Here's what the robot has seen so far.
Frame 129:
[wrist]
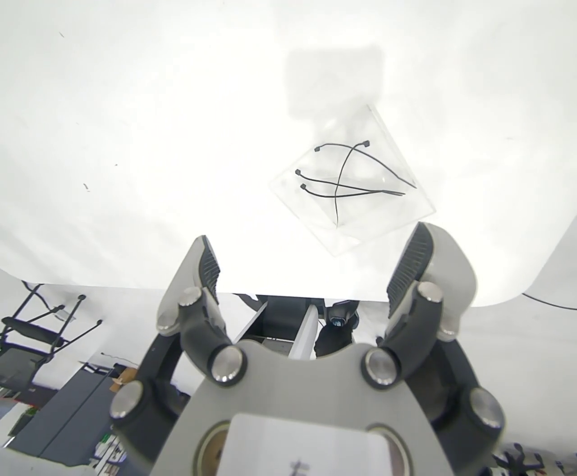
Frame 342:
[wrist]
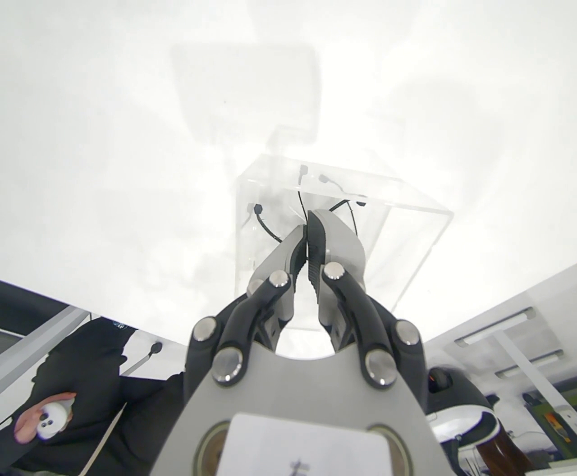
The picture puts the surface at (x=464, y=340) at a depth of 134.4 centimetres.
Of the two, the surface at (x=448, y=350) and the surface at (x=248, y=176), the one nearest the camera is the surface at (x=248, y=176).
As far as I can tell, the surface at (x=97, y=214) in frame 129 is 29.0 centimetres from the camera.
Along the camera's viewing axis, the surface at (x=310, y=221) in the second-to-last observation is 22.5 centimetres out.
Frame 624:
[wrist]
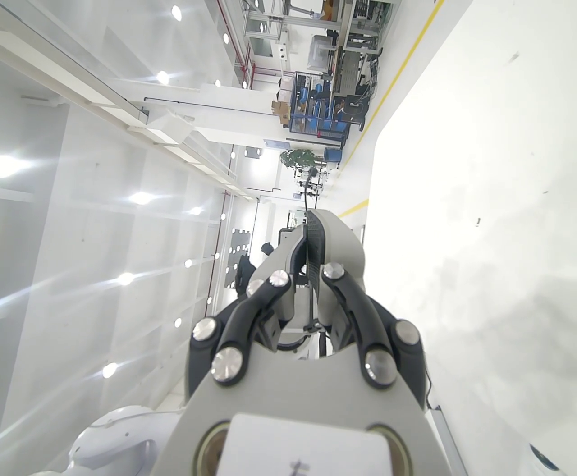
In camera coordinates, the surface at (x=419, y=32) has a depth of 232.1 centimetres.
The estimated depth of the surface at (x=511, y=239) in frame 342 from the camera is 14.9 centimetres.
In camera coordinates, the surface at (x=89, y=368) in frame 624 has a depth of 356.0 centimetres.
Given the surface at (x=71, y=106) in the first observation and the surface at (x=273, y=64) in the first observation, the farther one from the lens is the surface at (x=71, y=106) in the first observation.
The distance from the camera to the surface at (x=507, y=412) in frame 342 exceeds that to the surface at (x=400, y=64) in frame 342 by 182.1 centimetres.
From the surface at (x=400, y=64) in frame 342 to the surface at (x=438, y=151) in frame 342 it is 5.1 centimetres.
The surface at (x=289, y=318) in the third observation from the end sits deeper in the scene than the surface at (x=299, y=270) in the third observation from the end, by 49.8 centimetres.
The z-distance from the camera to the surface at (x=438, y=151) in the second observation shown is 11.6 centimetres.
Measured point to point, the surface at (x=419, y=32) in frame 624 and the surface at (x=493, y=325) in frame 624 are 330.7 centimetres apart.
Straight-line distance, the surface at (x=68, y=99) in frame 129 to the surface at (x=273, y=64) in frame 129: 21.6 centimetres.
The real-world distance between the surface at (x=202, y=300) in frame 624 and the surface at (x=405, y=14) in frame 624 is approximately 833.6 centimetres.
